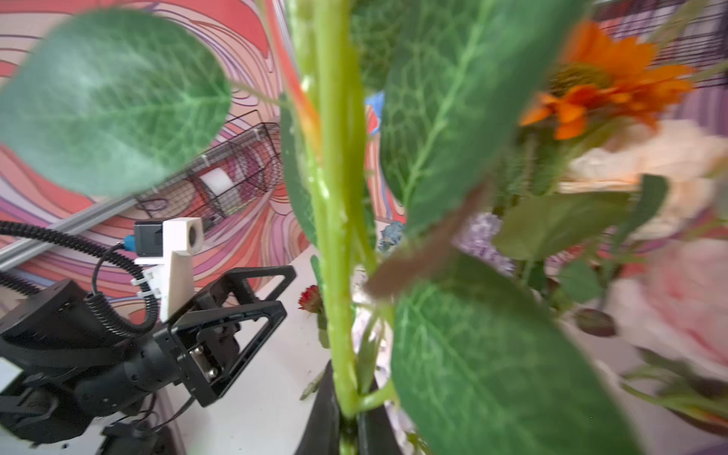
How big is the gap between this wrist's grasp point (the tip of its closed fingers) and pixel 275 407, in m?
0.497

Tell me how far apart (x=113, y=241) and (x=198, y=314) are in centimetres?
55.9

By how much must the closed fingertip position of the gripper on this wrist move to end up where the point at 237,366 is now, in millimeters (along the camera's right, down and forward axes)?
(-91, 57, 115)

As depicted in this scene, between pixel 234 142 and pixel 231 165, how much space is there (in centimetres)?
5.8

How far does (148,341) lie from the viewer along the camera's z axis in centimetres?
23.2

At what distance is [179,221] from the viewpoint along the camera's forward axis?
0.231 meters

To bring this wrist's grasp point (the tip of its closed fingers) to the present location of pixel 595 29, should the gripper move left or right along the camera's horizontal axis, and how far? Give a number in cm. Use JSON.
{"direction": "right", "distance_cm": 14.0}

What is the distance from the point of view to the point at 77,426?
23.4 centimetres

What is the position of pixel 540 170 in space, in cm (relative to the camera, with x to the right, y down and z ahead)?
(12.7, -3.5, 16.9)

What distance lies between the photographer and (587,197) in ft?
0.481

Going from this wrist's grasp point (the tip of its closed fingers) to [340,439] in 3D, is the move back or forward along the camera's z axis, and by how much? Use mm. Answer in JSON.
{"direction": "back", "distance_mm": 30}

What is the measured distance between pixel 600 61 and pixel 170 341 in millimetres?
334

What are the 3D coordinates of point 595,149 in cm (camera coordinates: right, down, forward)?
(14.2, -4.2, 14.6)

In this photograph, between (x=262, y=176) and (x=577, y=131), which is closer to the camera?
(x=577, y=131)

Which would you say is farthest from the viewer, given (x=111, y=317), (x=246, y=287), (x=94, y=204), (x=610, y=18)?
(x=94, y=204)

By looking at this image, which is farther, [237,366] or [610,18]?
[610,18]

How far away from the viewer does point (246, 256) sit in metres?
0.802

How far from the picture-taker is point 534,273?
191 millimetres

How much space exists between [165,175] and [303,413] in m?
0.522

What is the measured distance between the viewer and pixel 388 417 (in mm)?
66

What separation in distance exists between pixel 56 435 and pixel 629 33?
2.591 ft

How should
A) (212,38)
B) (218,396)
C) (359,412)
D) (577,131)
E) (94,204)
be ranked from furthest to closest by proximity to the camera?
(212,38) → (94,204) → (218,396) → (577,131) → (359,412)

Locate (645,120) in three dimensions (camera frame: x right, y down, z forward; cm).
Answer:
(15.0, -5.1, 12.9)

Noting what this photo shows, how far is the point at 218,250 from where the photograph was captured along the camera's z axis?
29.21 inches

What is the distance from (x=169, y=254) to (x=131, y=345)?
9.1cm

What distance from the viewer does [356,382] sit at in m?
0.073

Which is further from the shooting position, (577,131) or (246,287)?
(246,287)
